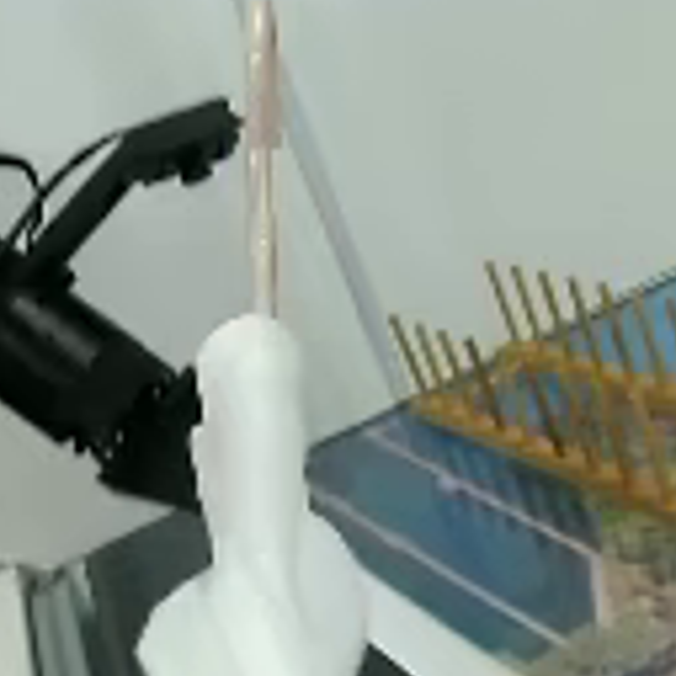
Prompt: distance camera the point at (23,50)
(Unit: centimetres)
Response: 116.8cm

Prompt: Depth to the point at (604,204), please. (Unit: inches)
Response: 53.6in

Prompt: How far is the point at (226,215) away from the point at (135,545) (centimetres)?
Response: 34.4cm

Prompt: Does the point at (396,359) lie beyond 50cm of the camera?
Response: yes

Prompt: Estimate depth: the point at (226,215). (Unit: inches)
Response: 49.2in

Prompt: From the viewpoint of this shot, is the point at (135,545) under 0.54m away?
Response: no

